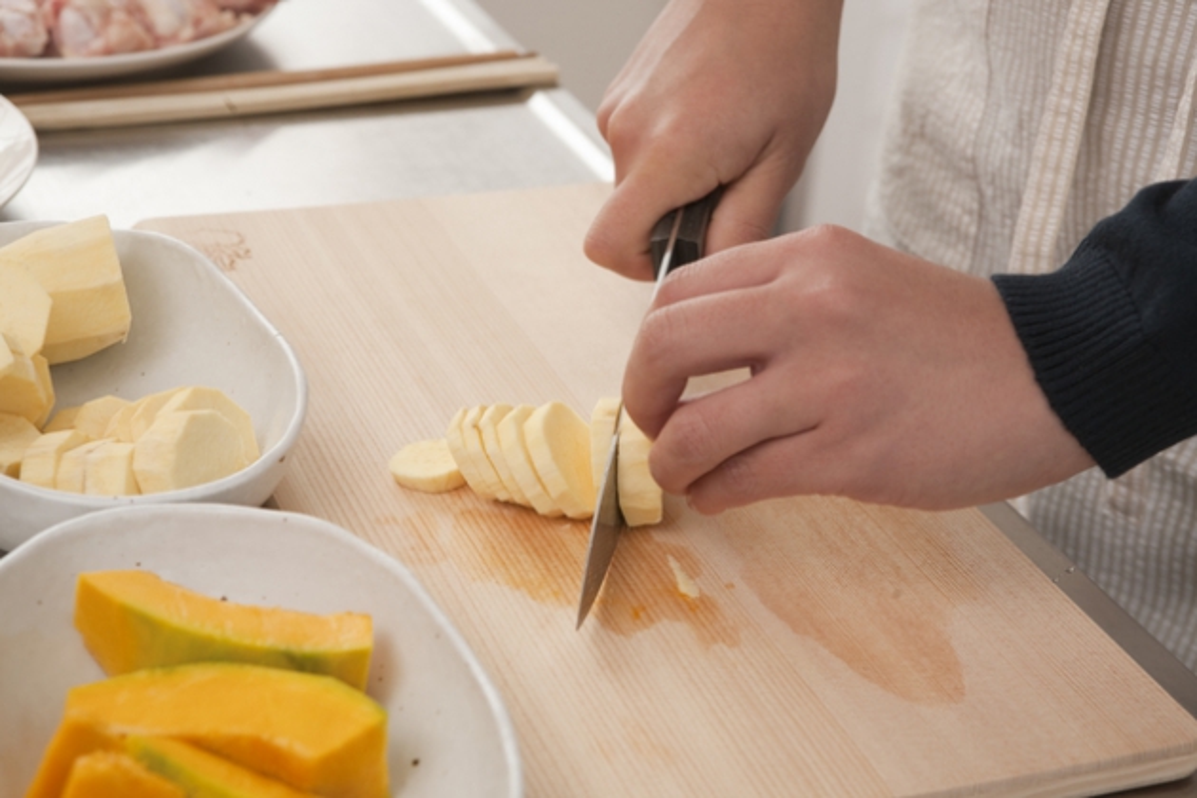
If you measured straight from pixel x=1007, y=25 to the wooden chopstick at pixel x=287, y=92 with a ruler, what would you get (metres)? Close to 0.302 m.
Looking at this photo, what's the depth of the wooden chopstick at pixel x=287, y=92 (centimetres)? Approximately 79.6 cm.
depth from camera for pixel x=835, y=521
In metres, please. Approximately 0.568 m.
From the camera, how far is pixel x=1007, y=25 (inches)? 27.5 in from the camera.
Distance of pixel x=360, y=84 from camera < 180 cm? yep
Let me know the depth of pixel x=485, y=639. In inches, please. 20.3 in or so.
